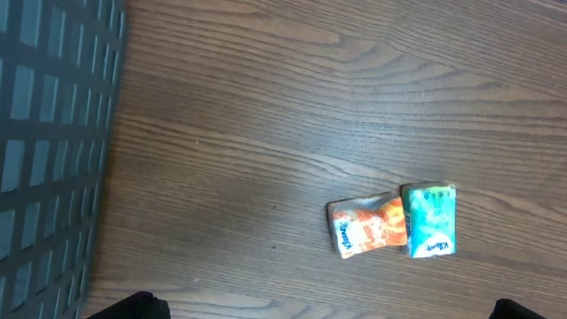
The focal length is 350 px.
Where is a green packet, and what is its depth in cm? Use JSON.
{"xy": [427, 196], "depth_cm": 34.9}
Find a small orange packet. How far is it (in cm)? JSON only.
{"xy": [367, 220], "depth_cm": 34.1}
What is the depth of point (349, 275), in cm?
37.8
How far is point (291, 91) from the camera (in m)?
0.34
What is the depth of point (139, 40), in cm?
31.9
